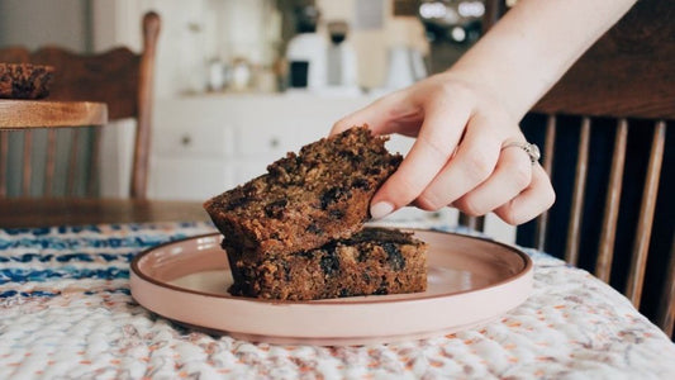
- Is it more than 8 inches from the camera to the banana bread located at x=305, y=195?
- yes
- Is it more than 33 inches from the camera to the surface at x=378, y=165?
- no
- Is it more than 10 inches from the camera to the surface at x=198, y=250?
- yes
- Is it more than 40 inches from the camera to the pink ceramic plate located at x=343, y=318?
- no
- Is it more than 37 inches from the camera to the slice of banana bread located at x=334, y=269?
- no
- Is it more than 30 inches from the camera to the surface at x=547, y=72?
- no
